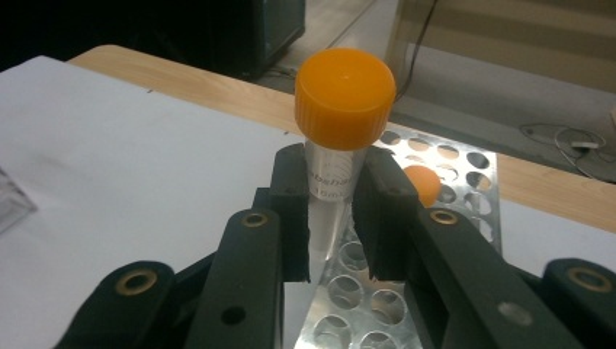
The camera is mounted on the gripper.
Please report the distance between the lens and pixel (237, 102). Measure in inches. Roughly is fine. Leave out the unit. 17
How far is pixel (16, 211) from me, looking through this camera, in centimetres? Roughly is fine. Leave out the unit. 28
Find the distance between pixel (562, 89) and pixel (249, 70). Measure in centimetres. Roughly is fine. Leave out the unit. 180
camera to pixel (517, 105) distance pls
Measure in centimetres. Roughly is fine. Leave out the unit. 168
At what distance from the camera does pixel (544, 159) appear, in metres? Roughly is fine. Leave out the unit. 1.40
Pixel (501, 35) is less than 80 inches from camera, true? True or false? True.
